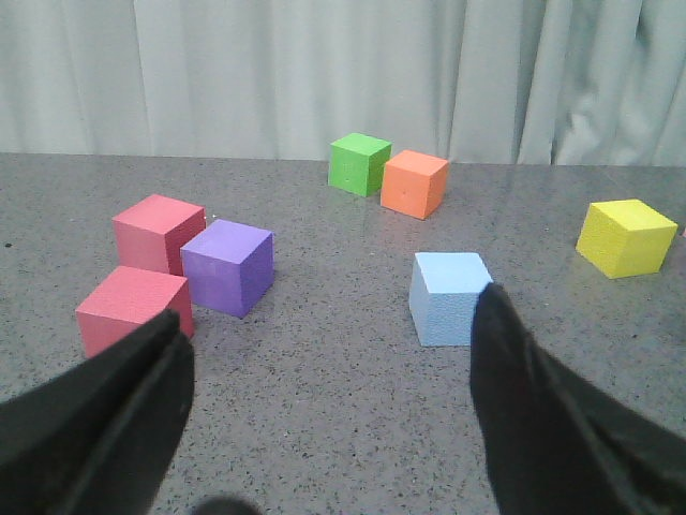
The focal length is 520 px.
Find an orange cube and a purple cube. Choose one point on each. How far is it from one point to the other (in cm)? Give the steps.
Orange cube: pixel (415, 177), depth ≈ 62.9 cm
Purple cube: pixel (227, 260), depth ≈ 45.2 cm
Gap in the image plane ≈ 20.6 cm
Depth gap = 62.9 - 45.2 = 17.7 cm
Total distance = sqrt(gap in the image plane^2 + depth gap^2) = sqrt(20.6^2 + 17.7^2) = 27.2 cm
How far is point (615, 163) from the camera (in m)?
0.828
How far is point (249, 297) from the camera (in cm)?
48.1
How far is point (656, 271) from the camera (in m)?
0.571
